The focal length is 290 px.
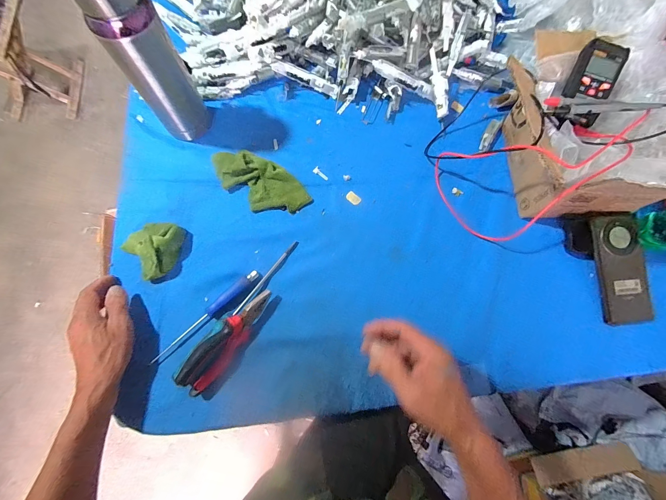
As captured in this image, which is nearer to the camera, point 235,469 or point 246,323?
point 246,323

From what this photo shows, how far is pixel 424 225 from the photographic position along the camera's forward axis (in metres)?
0.480

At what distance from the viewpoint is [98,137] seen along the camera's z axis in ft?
4.120

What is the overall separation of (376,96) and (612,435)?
1127mm

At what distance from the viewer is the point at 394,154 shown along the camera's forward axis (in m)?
0.527

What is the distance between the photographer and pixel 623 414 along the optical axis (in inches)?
31.22

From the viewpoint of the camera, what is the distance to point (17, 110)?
50.03 inches

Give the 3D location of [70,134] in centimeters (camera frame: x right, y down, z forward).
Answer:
(-111.2, -48.7, 122.6)

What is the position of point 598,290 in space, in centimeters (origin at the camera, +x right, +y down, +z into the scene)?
(40.6, 6.1, 44.5)

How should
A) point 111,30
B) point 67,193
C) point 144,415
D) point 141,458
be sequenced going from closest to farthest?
point 111,30 < point 144,415 < point 141,458 < point 67,193

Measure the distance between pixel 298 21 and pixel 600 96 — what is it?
1.615 feet

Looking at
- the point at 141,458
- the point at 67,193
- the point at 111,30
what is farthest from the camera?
the point at 67,193

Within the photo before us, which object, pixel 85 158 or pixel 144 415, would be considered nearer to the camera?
pixel 144 415

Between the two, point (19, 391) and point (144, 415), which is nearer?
point (144, 415)

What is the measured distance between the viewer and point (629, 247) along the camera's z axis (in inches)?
17.41

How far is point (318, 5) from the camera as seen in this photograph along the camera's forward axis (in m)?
0.510

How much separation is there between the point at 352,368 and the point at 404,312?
11.2 cm

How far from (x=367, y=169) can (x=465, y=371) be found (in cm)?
35.8

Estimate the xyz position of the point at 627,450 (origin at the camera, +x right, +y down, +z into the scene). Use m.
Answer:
(0.774, 0.527, 0.764)

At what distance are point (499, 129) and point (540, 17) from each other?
20.5cm

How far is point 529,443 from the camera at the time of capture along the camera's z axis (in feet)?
2.902

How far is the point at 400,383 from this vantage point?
0.972ft

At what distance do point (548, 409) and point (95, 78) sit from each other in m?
2.215
